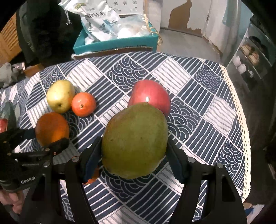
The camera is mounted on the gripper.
Report the point-to-point distance between the pear at x=59, y=96 and the green mango at x=134, y=139.

15.4 centimeters

Next, the distance between the surface at x=144, y=110 and the surface at x=158, y=52.

21.2 centimeters

depth from camera for the green mango at x=134, y=139

7.9 centimeters

Find the depth of the surface at x=85, y=138.

17.8 centimeters

In the actual world, the surface at x=200, y=46 is how far from the surface at x=71, y=141?

150.6 centimeters

does the camera sit more than 7.7 centimeters from the pear at x=59, y=96

Yes

Range to the surface at x=200, y=46?

94.9 centimeters

